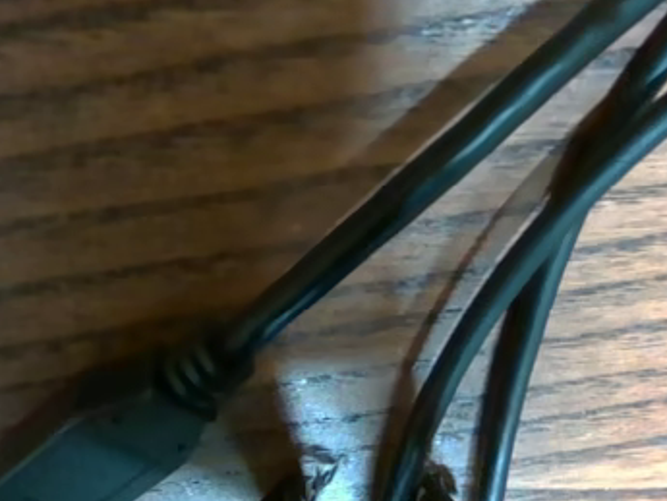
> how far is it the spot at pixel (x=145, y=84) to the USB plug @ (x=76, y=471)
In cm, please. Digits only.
5.0
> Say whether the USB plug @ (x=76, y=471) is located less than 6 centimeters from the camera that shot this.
no
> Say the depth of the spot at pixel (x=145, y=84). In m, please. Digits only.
0.070
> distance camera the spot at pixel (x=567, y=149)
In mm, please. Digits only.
77
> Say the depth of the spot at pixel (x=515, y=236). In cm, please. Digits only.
8.1
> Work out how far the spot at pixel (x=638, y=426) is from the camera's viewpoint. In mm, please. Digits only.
96
